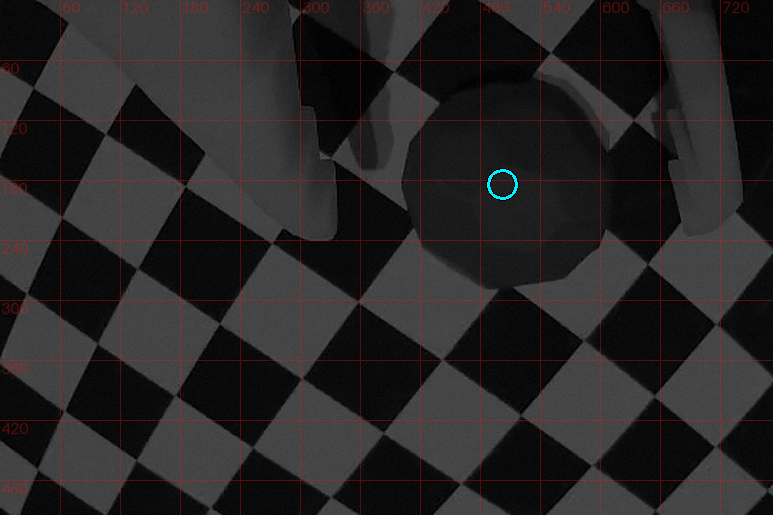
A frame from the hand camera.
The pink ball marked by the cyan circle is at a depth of four inches.
